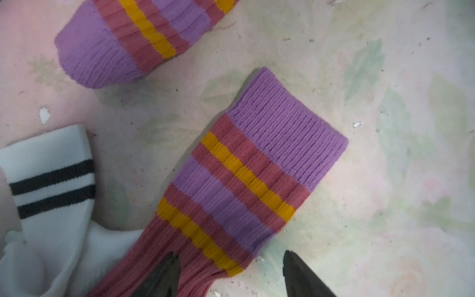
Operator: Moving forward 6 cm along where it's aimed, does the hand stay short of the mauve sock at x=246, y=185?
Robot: no
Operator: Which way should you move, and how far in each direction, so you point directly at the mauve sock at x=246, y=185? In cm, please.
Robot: right 1.0 cm, up 2.4 cm
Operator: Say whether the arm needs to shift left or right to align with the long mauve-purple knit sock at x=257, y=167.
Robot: right
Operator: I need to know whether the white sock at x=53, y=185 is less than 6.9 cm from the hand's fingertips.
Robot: no
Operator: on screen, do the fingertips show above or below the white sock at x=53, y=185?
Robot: below
